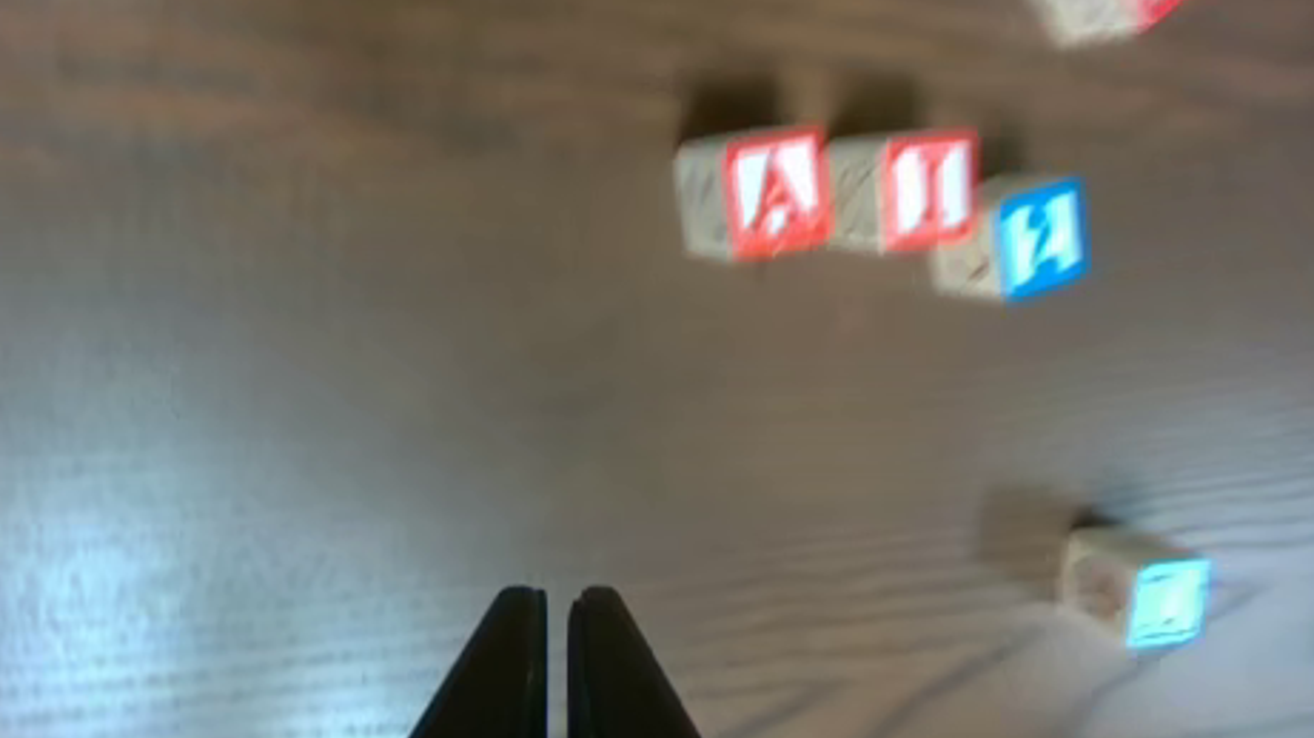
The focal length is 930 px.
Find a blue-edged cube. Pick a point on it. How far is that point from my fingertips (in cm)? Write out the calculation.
Where the fingertips would meet: at (542, 636), depth ~ 9.5 cm
Blue-edged cube: at (1130, 579), depth ~ 30.3 cm
Ahead = object depth - fingertip depth = 30.3 - 9.5 = 20.8 cm
Right of the fingertips ~ 19.2 cm
Down from the fingertips ~ 5.6 cm
Distance = sqrt(ahead**2 + right**2 + down**2) = sqrt(20.8**2 + 19.2**2 + 5.6**2) = 28.9 cm
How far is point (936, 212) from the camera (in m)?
0.26
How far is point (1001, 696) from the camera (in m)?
0.33
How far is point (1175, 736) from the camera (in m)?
0.36
